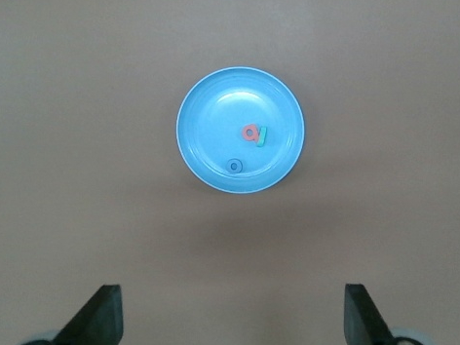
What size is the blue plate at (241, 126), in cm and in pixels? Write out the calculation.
True span: about 19.7 cm
Opposite edges: (176, 130), (303, 130)
Apparent span = 303 - 176 = 127 px
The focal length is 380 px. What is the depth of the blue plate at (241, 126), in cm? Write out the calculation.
Depth = focal length * true span / apparent span = 380 * 19.7 / 127 = 58.9 cm
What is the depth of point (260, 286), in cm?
65.5
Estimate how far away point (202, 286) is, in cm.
65.5
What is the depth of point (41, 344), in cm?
10.7
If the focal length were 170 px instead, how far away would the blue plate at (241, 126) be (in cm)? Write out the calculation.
Depth = focal length * true span / apparent span = 170 * 19.7 / 127 = 26.4 cm
